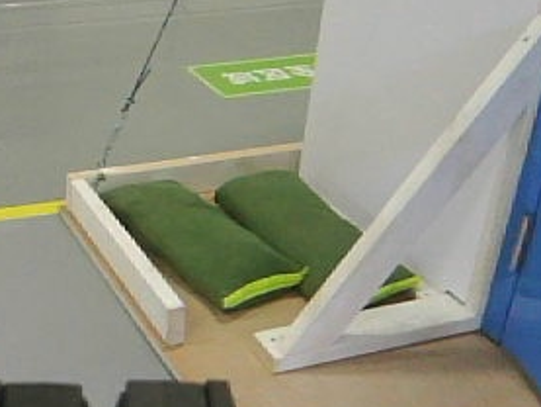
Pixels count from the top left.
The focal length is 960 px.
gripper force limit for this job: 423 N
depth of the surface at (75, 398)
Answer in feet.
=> Relative to the camera, the surface at (75, 398) sits at a depth of 0.4 feet.
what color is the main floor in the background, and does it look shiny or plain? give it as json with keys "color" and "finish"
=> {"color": "grey", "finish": "plain"}
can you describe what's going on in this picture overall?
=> two dark green, pillow-like bags with bright yellow-green edges are lying on a brown board with low sides. a white upright panel with a diagonal brace stands beside them, next to something blue on the right. behind it all is a grey floor with a green sign and a yellow line.
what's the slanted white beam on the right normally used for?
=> bracing the upright panel
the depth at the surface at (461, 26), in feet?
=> The z-distance from the camera to the surface at (461, 26) is 5.5 feet.
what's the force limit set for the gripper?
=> 423 N
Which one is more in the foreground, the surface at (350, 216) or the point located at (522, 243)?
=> Of the two, the surface at (350, 216) and the point located at (522, 243), the one nearest the camera is the point located at (522, 243).
